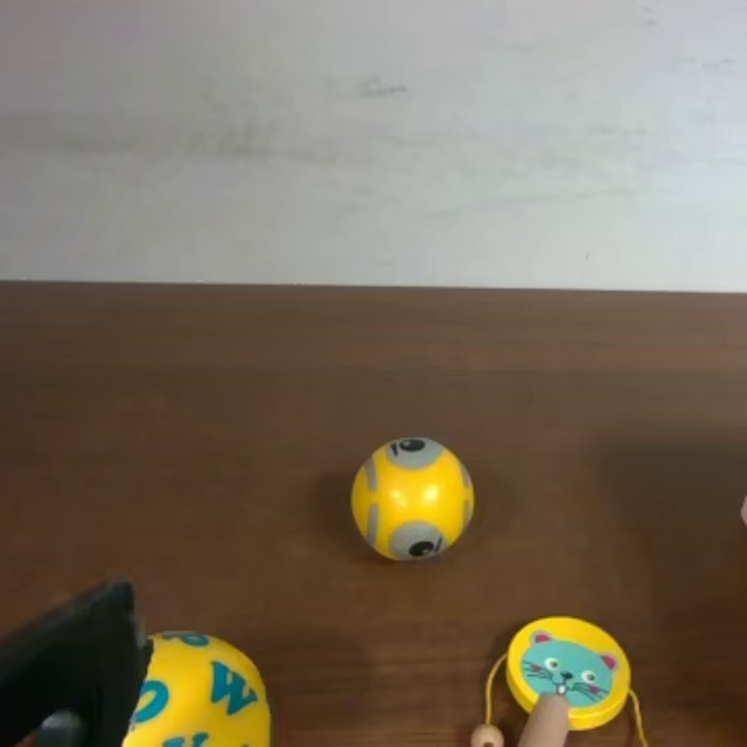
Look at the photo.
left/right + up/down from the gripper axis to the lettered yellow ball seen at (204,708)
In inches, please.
left by 3.0 inches and down by 4.0 inches
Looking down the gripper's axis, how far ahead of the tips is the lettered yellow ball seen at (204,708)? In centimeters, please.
~6.2 centimeters
